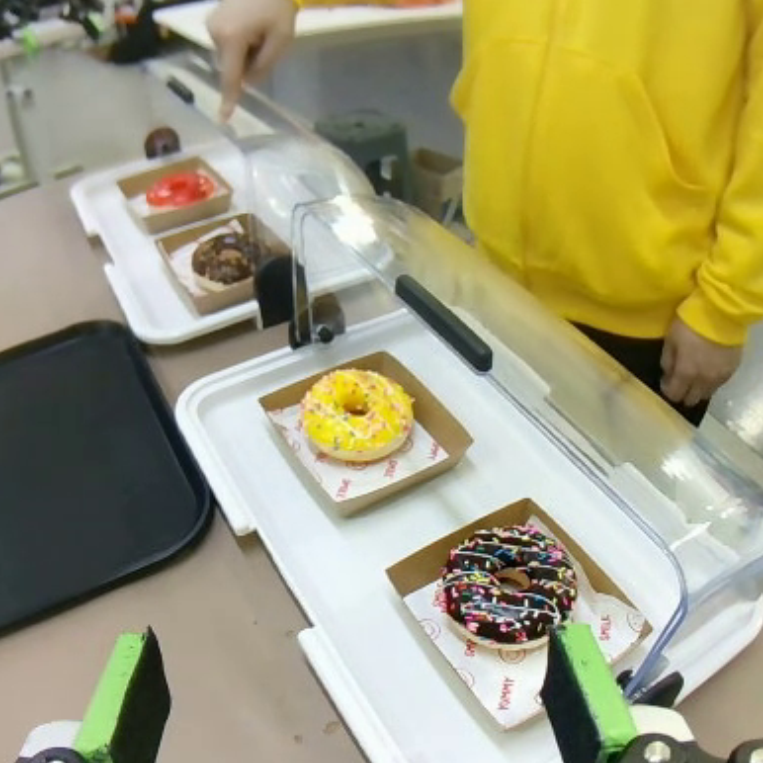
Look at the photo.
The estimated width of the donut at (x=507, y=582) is 9.2 cm.
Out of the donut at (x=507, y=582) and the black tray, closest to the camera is the donut.
